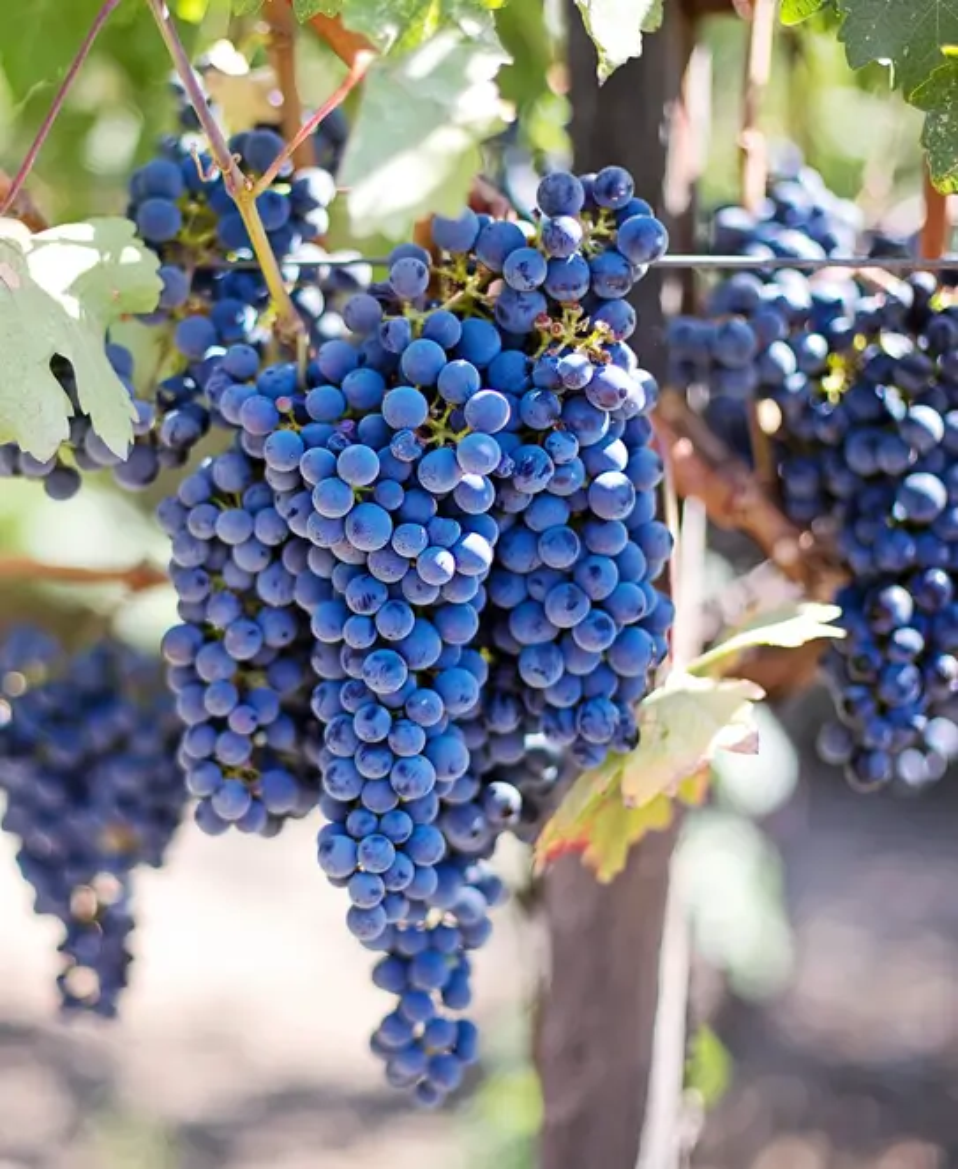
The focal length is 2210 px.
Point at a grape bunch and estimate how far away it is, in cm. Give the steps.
Position in the image: (429, 577)
Edges: (387, 1071), (556, 175)
Apparent size = sqrt((556 - 387)^2 + (1071 - 175)^2) = 912 px
True size ≈ 24.7 cm
Depth = focal length * true size / apparent size = 2210 * 24.7 / 912 = 59.9 cm
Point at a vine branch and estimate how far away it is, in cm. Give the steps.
Position in the image: (740, 498)
Edges: (657, 409), (833, 595)
Apparent size = sqrt((833 - 657)^2 + (595 - 409)^2) = 256 px
True size ≈ 8.7 cm
Depth = focal length * true size / apparent size = 2210 * 8.7 / 256 = 75.1 cm
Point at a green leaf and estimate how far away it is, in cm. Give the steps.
Position in the image: (651, 771)
Edges: (538, 866), (745, 681)
Apparent size = sqrt((745 - 538)^2 + (866 - 681)^2) = 278 px
True size ≈ 8.0 cm
Depth = focal length * true size / apparent size = 2210 * 8.0 / 278 = 63.6 cm
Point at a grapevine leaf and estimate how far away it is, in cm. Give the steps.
Position in the image: (420, 133)
Edges: (364, 235), (471, 41)
Apparent size = sqrt((471 - 364)^2 + (235 - 41)^2) = 222 px
True size ≈ 5.5 cm
Depth = focal length * true size / apparent size = 2210 * 5.5 / 222 = 54.8 cm
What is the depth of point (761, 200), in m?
0.79
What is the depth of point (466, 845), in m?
0.63
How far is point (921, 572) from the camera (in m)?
0.69
